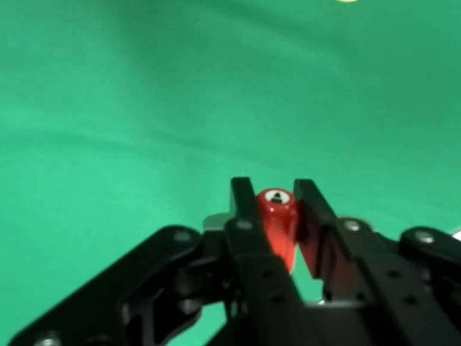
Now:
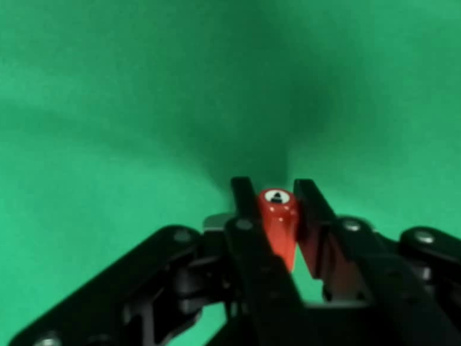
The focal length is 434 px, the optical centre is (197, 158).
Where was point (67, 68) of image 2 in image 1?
[77, 104]
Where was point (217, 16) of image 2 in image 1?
[158, 67]
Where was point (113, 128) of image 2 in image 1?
[106, 134]
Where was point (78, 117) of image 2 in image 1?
[85, 131]
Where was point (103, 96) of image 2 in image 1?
[98, 117]
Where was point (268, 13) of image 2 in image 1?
[186, 62]
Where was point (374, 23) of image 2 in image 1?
[246, 60]
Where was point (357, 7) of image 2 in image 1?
[235, 53]
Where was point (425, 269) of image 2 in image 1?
on the gripper
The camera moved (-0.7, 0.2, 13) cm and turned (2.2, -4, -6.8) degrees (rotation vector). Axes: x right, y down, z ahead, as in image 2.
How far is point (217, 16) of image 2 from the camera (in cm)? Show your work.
Same point in image 1: (158, 67)
Lens distortion: small
Without the rotation = (158, 67) rotated by (-2.2, 4, 6.8) degrees = (198, 82)
Shift in y = 82 - 16 = 66 px
Pixels from centre = 82 - 158 = -76 px
Depth = (focal length * move down - pixels from centre * move ahead) / shift = (434 * 0.2 - (-76) * 13) / 66 = (86.8 - (-988)) / 66 = 1074.8 / 66 = 16.3 cm
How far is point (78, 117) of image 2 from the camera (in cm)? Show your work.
Same point in image 1: (85, 131)
Lens distortion: small
Without the rotation = (85, 131) rotated by (-2.2, 4, 6.8) degrees = (120, 137)
Shift in x = 120 - 78 = 42 px
Pixels from centre = 120 - 197 = -77 px
Depth = (focal length * move right - pixels from centre * move ahead) / shift = (434 * (-0.7) - (-77) * 13) / 42 = (-303.8 - (-1001)) / 42 = 697.2 / 42 = 16.6 cm
